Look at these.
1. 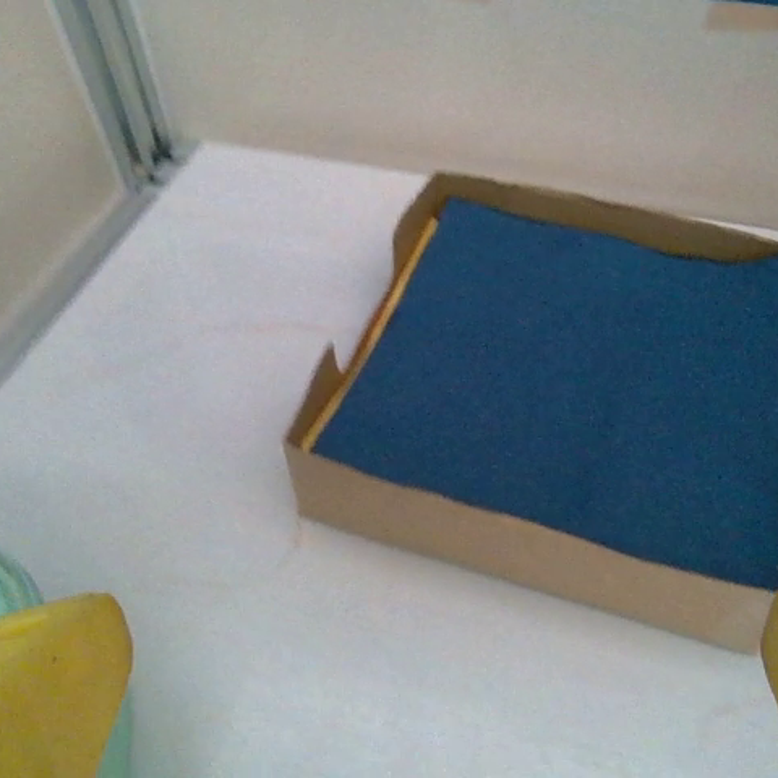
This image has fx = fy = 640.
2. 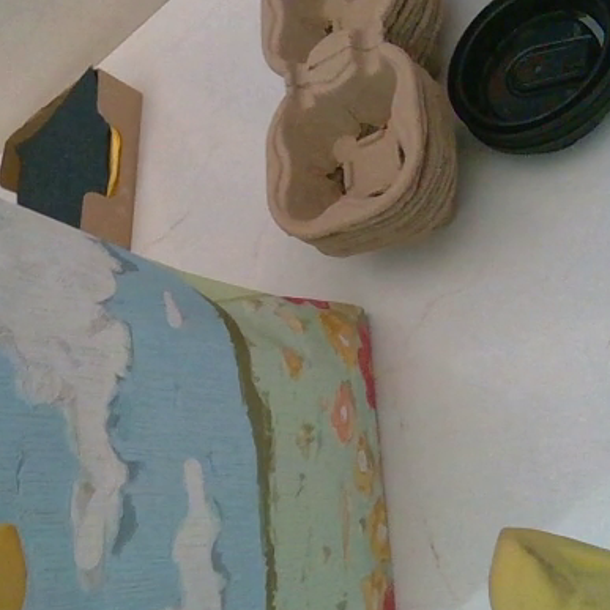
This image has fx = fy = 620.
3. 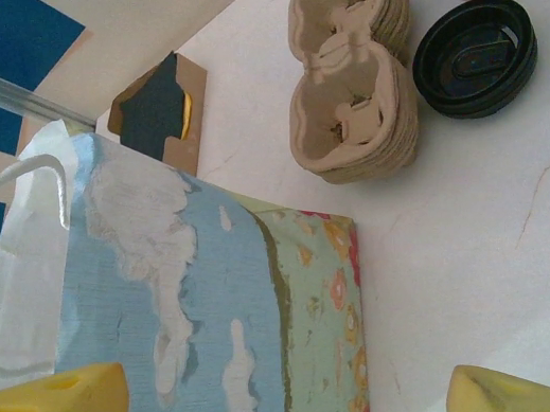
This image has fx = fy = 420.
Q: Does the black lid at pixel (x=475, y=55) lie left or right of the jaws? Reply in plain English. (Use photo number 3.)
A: Confirmed: right.
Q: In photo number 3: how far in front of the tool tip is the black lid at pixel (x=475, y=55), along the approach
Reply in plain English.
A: The black lid at pixel (x=475, y=55): 30.1 centimeters.
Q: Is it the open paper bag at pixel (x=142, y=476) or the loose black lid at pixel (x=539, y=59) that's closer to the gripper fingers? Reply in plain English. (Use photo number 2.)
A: Should be the open paper bag.
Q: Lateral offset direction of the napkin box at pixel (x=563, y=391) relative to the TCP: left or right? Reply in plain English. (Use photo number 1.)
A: Hmm, right.
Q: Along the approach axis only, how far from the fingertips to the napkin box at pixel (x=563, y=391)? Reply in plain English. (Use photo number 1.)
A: Approx. 19.4 centimeters.
